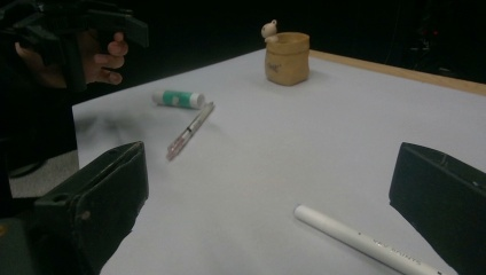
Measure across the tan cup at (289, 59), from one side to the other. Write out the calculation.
True span ≈ 7.5 cm
Edges: (265, 59), (307, 59)
Span in pixels = 307 - 265 = 42 px
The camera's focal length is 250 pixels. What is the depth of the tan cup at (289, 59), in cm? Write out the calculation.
Distance = focal length * true span / span in pixels = 250 * 7.5 / 42 = 44.6 cm
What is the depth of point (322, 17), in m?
1.532
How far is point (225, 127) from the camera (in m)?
0.354
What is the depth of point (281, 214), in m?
0.217
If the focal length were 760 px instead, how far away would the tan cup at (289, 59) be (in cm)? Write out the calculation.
Distance = focal length * true span / span in pixels = 760 * 7.5 / 42 = 135.7 cm
